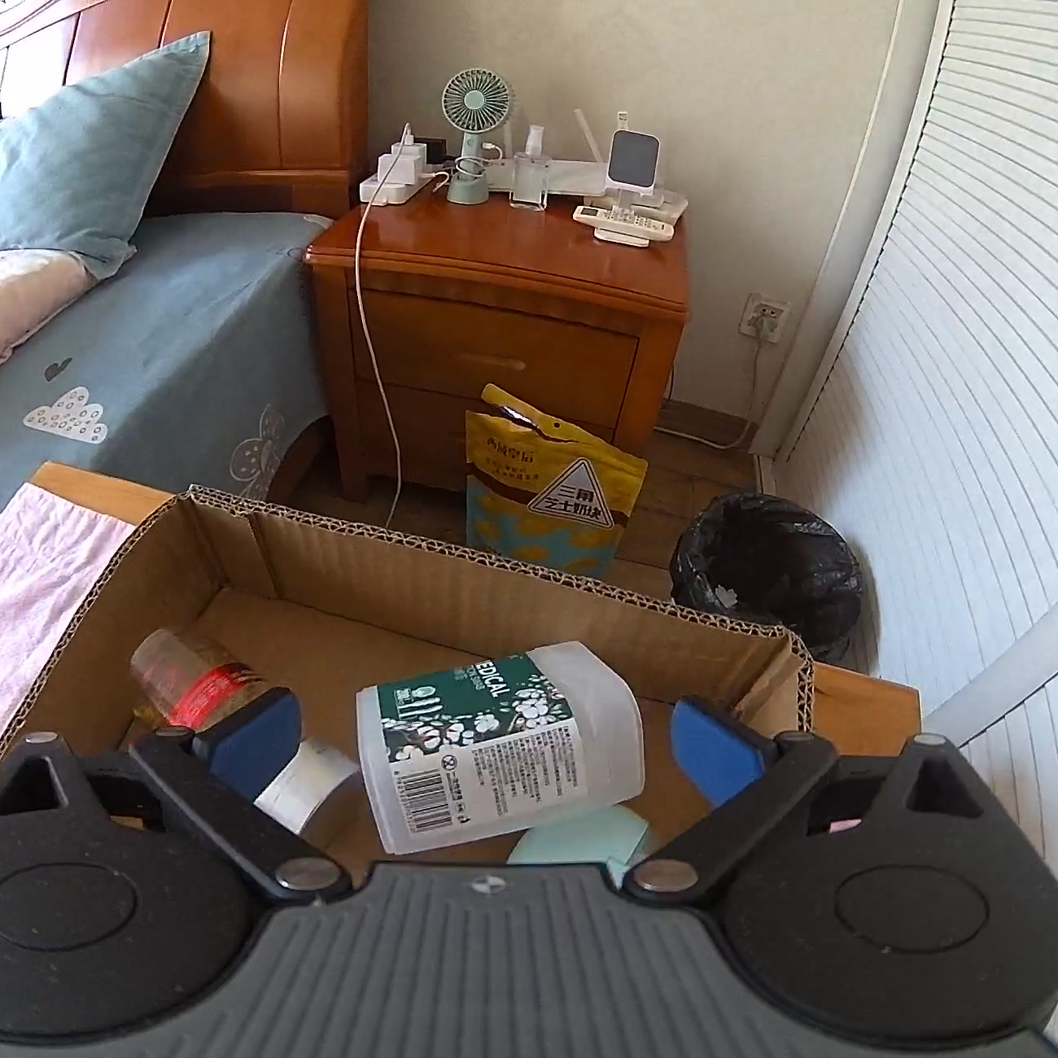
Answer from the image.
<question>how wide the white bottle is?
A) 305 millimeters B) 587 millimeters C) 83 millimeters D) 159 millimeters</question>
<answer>C</answer>
